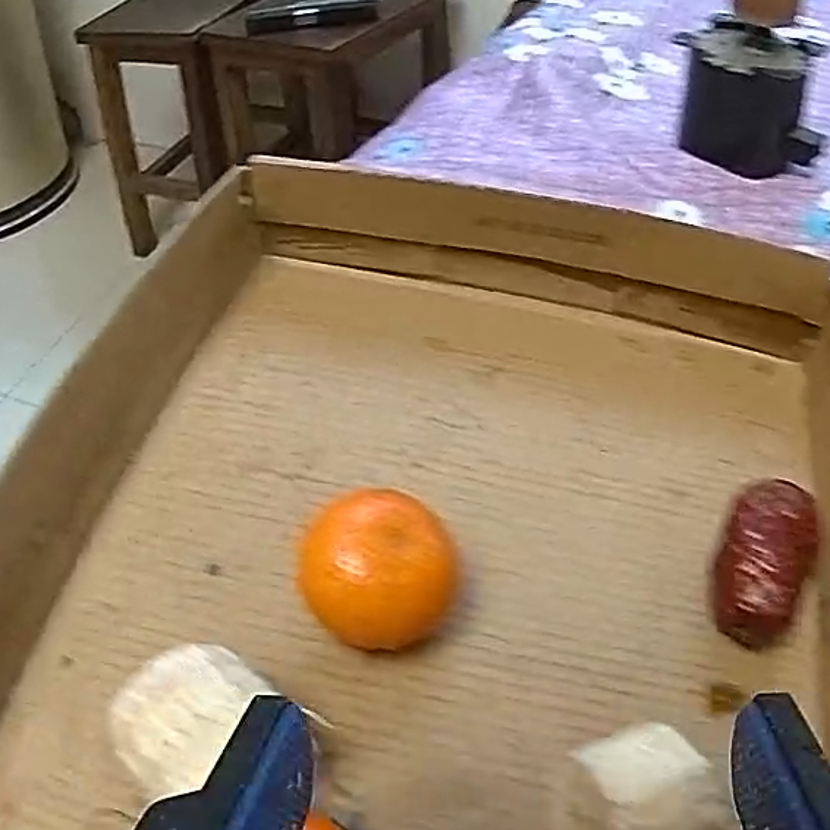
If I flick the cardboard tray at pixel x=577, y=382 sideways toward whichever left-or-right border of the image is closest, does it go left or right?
right
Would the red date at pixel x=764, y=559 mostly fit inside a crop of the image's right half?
yes
